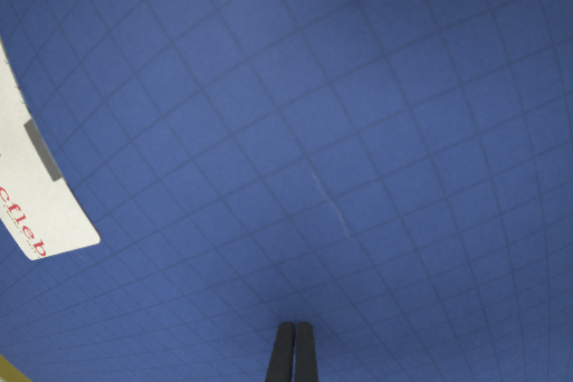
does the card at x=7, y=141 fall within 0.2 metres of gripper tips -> yes
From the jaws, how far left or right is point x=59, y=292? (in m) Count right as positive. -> -0.102
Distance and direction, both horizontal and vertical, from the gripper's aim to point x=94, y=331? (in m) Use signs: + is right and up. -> [-0.095, -0.026]
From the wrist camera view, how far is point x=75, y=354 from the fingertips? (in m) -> 0.146
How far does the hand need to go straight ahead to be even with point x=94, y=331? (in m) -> 0.007
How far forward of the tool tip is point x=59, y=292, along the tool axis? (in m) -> 0.006
